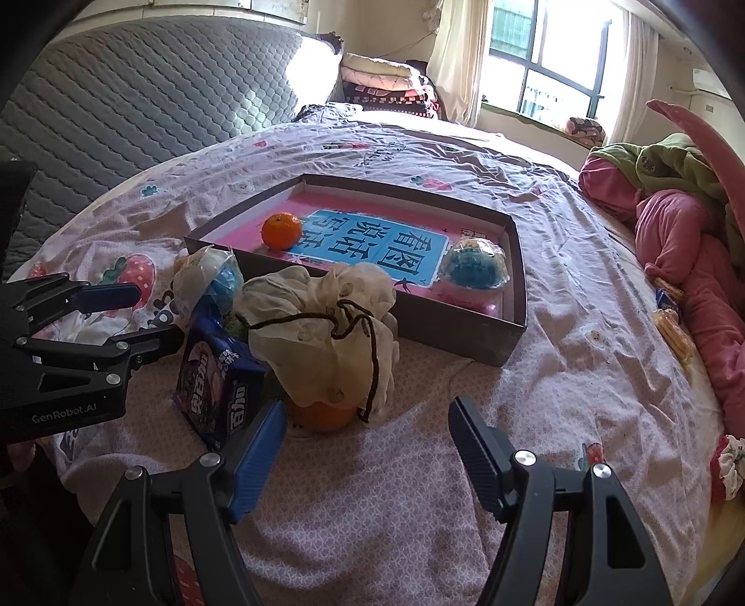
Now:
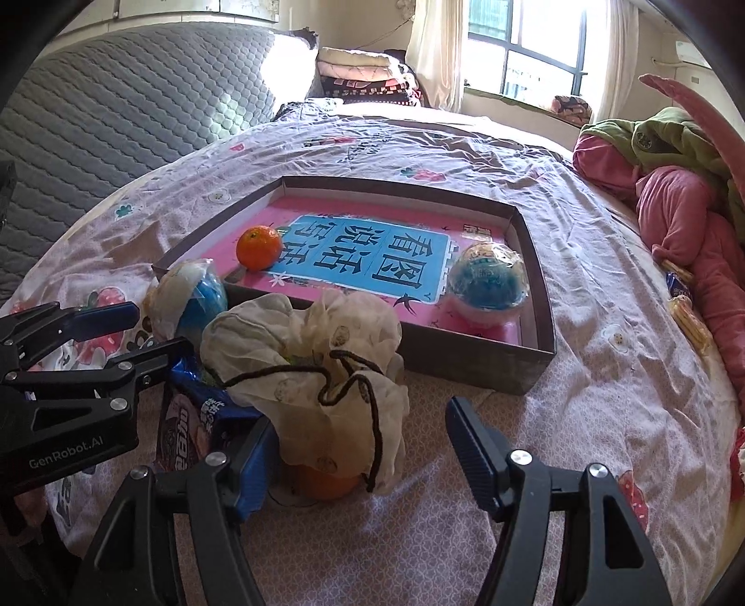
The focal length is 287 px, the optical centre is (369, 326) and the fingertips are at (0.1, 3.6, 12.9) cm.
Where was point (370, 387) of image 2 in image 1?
[371, 323]
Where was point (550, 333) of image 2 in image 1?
[523, 313]
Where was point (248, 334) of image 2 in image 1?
[275, 294]
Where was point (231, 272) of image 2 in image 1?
[254, 250]
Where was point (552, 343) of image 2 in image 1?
[524, 320]
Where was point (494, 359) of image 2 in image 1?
[473, 328]
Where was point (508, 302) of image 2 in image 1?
[488, 284]
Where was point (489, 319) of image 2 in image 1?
[471, 298]
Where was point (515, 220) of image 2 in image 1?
[508, 227]
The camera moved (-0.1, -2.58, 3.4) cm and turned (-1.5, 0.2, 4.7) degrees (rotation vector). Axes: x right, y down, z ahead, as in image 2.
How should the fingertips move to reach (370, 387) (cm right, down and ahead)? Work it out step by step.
Same point in image 1: (371, 323)
Lens distortion: small
Without the rotation = (371, 323) rotated by (1.5, -0.2, -4.7) degrees = (369, 315)
Disparity in y = 315 - 387 = -72 px
Pixels from centre = 315 - 326 = -11 px
Depth = (focal length * move down - pixels from centre * move ahead) / disparity = (287 * (-2.58) - (-11) * 3.4) / (-72) = (-740.46 - (-37.4)) / (-72) = -703.06 / (-72) = 9.8 cm
Right of the camera = (x - centre x) * depth / focal length = (370 - 369) * 9.8 / 287 = 0.0 cm
Down from the camera = (y - centre y) * depth / focal length = (387 - 326) * 9.8 / 287 = 2.1 cm
Offset = (right, down, depth) - fingertips = (0.0, 2.1, 9.8) - (0.1, 3.6, 12.9) = (-0.1, -1.5, -3.1) cm
Between the fingers? no
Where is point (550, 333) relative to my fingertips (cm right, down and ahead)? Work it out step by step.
Same point in image 1: (523, 313)
Lens distortion: too large to triangulate
Depth by eye: about 14.0 cm
Right of the camera: about 10.3 cm
Down from the camera: about 0.4 cm
Offset = (right, down, depth) - fingertips = (10.3, 0.4, 14.0) - (0.1, 3.6, 12.9) = (10.2, -3.2, 1.1) cm
Between the fingers? no
